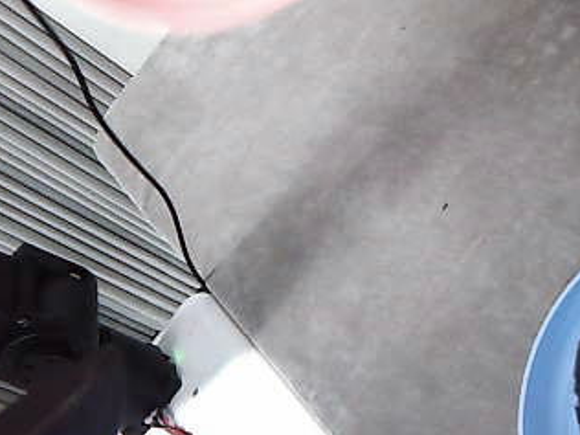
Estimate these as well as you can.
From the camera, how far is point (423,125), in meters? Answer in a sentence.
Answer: Point (423,125) has a depth from the camera of 0.568 m.
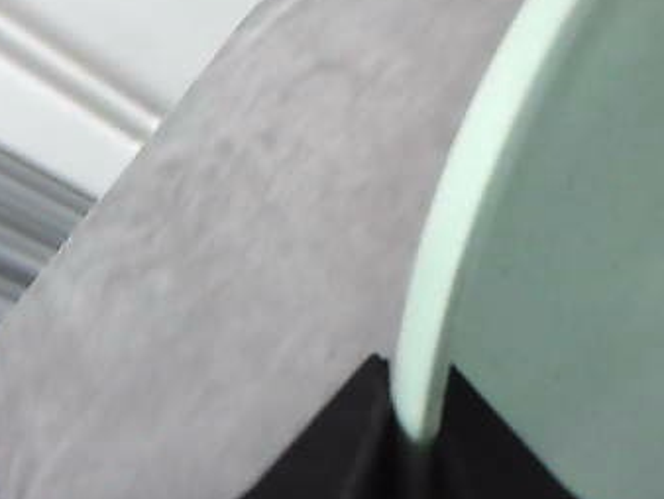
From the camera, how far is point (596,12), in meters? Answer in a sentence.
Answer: Point (596,12) has a depth from the camera of 0.097 m.
